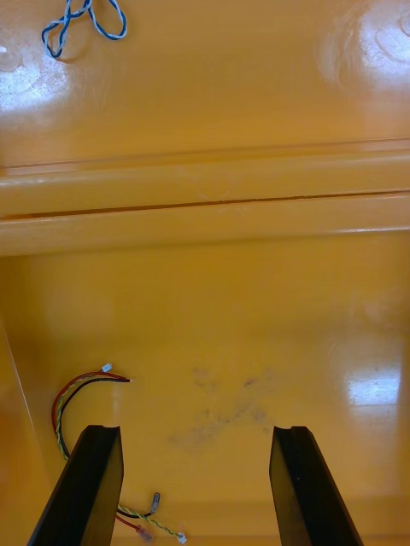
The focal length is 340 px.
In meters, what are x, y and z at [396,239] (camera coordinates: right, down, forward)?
(0.117, -0.020, 0.197)

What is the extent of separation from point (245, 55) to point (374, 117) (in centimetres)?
7.5

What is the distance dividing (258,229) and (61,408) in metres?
0.199

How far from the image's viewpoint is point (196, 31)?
16.5cm

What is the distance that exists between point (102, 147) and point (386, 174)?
0.140 metres

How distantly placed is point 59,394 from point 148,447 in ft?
0.251

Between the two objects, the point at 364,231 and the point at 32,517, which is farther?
the point at 32,517

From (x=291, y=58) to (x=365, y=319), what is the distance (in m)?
0.157

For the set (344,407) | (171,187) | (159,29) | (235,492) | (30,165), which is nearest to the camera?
(171,187)

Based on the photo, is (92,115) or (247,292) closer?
(92,115)

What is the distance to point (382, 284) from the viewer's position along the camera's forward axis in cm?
20.6

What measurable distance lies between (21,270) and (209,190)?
14.3 cm

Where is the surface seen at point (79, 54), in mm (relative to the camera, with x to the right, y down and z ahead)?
(-60, -111, 169)

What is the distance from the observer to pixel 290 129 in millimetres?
178

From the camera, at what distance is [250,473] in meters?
0.256

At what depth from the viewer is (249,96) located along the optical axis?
0.570ft

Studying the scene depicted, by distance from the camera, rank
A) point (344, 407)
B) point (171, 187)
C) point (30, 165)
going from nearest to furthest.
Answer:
point (171, 187) → point (30, 165) → point (344, 407)

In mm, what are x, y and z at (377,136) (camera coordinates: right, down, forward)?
(96, -73, 179)

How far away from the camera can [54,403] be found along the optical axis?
23.9 centimetres

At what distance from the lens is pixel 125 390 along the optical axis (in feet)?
0.767

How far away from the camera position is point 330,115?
17.6 cm

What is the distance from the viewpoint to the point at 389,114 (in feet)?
0.576

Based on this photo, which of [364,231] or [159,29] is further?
[159,29]
